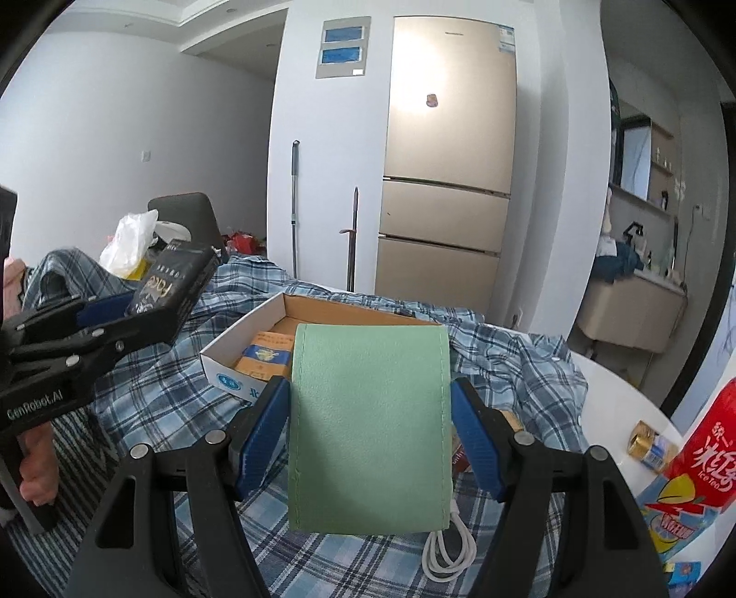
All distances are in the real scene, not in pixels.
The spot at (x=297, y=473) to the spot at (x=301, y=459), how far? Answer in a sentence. My estimate is 0.6 cm.
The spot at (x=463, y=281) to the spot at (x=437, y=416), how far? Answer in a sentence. My estimate is 110.9 cm.
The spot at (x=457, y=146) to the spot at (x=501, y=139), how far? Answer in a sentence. My estimate is 18.3 cm.
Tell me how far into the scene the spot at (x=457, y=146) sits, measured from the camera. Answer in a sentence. It's roughly 93.0 cm from the lens.
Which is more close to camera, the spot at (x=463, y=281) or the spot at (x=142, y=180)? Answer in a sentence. The closer one is the spot at (x=463, y=281).
